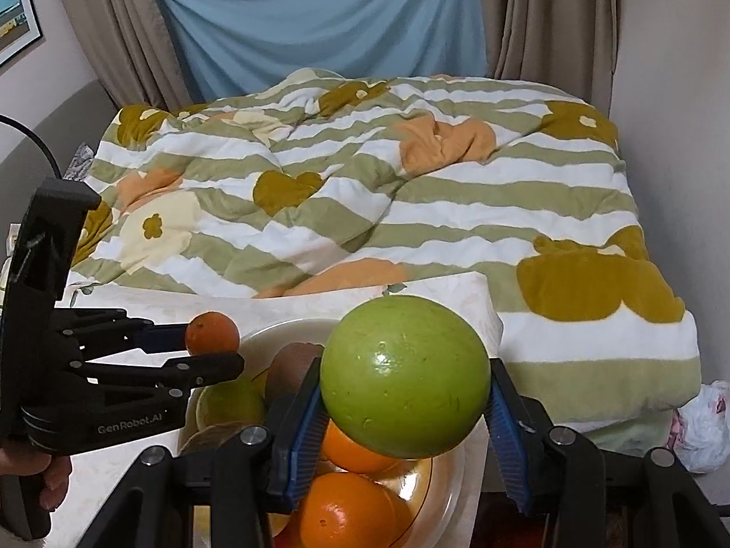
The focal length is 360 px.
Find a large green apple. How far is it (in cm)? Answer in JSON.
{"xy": [405, 370], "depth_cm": 9.1}
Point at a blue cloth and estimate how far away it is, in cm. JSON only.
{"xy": [383, 0], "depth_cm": 100.2}
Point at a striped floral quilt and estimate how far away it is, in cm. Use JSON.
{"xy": [527, 221], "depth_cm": 57.8}
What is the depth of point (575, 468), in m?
0.062
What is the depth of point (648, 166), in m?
0.737
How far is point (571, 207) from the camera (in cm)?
58.2
